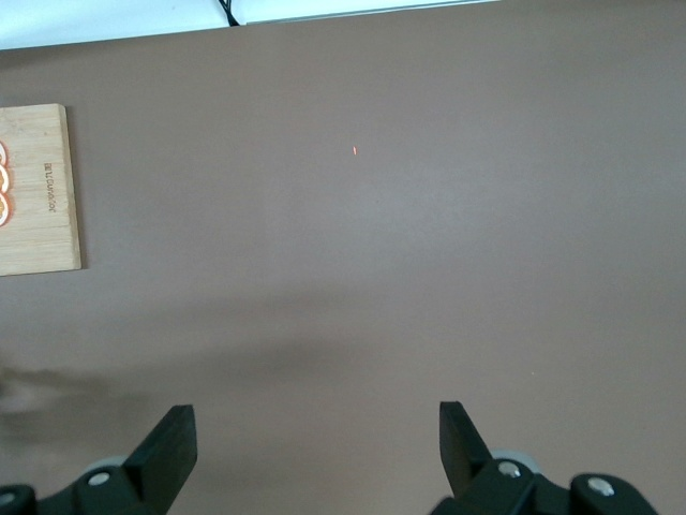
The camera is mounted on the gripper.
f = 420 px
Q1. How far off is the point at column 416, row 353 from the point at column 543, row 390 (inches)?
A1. 7.6 in

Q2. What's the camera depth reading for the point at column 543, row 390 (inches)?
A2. 23.6 in

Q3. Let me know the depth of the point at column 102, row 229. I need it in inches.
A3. 23.7 in

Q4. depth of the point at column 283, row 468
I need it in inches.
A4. 24.0 in

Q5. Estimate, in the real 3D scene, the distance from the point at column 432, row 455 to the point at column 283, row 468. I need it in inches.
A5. 8.7 in

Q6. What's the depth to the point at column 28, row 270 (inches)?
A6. 23.3 in

